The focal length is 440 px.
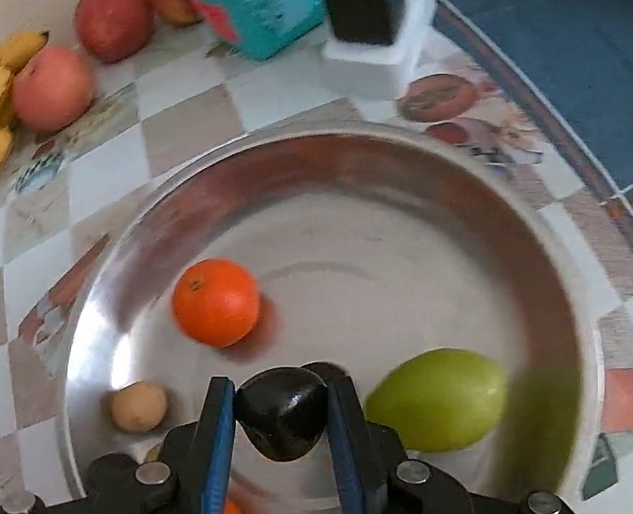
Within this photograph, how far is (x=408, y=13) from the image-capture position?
0.243 meters

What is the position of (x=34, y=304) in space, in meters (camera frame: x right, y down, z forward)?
(-0.181, 0.029, 0.242)

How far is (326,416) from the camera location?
117mm

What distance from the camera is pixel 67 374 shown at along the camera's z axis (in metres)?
0.181

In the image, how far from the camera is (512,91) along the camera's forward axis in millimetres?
238

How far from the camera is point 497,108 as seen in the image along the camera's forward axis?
0.771 ft

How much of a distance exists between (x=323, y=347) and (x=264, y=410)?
0.090 meters

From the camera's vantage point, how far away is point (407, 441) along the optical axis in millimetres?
151

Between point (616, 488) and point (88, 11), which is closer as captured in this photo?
point (616, 488)

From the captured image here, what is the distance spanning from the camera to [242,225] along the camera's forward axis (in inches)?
8.99

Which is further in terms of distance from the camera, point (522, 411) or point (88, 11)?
point (88, 11)

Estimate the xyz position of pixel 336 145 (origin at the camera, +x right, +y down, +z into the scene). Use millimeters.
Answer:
(10, -54, 210)

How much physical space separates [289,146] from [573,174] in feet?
0.502

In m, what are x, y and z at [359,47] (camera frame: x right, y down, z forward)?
(0.028, -0.124, 0.239)

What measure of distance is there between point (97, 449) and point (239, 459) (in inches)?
2.69

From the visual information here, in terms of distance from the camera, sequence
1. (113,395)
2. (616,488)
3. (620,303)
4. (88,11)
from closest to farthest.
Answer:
(616,488)
(620,303)
(113,395)
(88,11)

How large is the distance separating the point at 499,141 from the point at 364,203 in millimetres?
87

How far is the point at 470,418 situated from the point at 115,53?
1.245 feet

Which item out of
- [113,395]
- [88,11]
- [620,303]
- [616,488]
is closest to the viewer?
[616,488]

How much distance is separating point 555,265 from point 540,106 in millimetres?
125

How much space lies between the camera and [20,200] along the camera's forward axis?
28.9 cm

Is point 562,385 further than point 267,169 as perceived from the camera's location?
No

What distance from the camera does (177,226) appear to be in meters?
0.220
